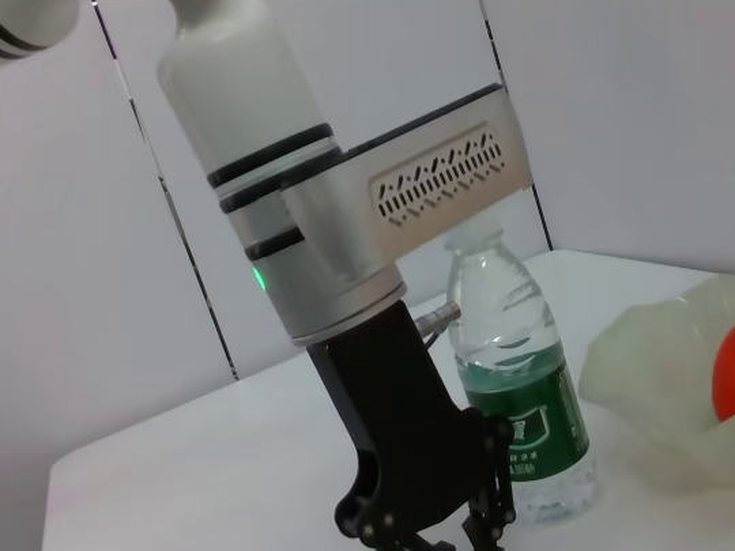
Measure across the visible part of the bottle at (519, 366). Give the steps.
Physical size ≈ 5.6 cm
Edge pixels: (463, 383), (563, 354)
Size in the image = √((563 - 463)² + (383 - 354)²) = 104 px
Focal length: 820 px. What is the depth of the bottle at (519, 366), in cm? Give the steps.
Depth = focal length · physical size / size in the image = 820 · 5.6 / 104 = 44.2 cm
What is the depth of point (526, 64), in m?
0.923
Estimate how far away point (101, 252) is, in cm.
82.5
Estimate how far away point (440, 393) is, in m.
0.357
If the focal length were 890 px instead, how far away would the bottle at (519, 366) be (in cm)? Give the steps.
Depth = focal length · physical size / size in the image = 890 · 5.6 / 104 = 47.9 cm
